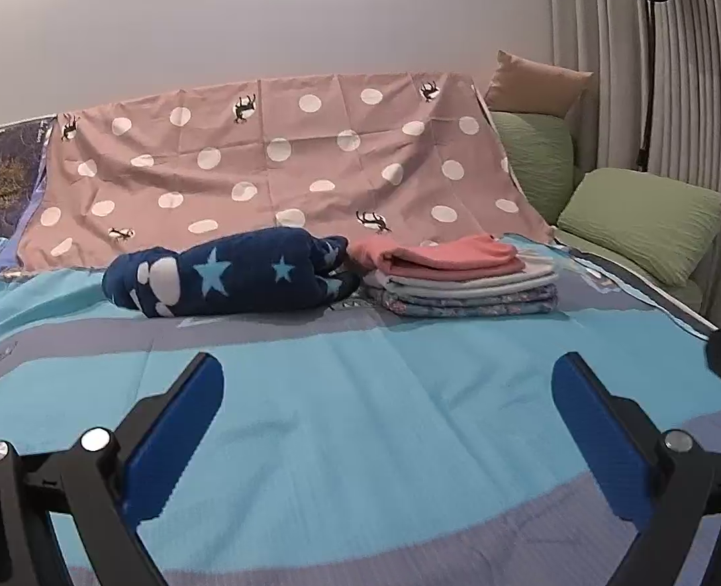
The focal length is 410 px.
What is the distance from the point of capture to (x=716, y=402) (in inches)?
11.30

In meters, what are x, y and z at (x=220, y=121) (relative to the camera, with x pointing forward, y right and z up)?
(1.073, -0.420, 0.491)

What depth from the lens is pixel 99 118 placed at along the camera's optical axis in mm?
1006

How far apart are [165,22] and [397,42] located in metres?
0.822

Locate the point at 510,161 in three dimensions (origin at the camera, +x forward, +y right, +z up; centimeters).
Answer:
(120.9, 48.8, 42.1)

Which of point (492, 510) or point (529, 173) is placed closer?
point (492, 510)

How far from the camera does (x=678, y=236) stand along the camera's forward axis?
784mm

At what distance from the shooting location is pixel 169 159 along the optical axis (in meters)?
1.018

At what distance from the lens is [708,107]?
0.765 metres

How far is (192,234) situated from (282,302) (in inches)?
18.87

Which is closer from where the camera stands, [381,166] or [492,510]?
[492,510]

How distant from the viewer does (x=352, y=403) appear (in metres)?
0.317

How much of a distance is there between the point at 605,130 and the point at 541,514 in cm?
150.4

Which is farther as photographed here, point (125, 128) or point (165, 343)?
point (125, 128)

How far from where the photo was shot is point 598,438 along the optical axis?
0.262ft

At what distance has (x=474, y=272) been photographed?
0.460m

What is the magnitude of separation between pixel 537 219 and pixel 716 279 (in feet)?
2.074

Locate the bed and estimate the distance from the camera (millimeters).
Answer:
[386,482], 240 millimeters
